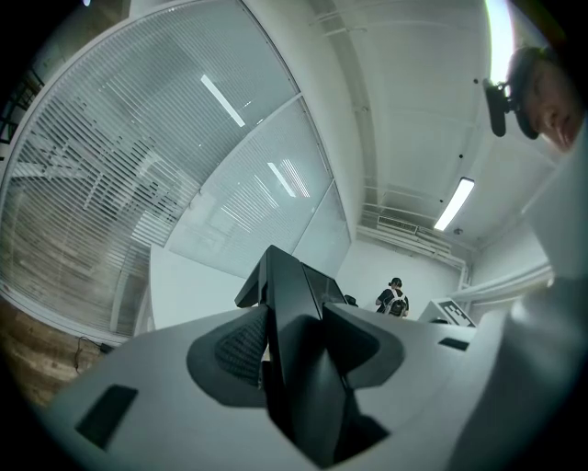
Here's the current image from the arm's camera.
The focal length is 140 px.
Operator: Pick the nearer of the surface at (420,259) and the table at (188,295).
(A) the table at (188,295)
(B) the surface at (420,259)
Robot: (A) the table at (188,295)
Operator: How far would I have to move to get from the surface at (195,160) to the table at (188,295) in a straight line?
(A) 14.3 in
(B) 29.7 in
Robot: (B) 29.7 in
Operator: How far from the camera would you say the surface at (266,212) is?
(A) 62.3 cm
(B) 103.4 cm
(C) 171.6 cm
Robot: (B) 103.4 cm
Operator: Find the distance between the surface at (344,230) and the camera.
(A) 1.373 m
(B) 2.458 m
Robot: (B) 2.458 m
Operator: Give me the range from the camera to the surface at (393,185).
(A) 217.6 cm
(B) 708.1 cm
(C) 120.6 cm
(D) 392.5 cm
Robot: (A) 217.6 cm
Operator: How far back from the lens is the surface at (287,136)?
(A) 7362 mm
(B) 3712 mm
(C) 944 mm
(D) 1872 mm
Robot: (C) 944 mm
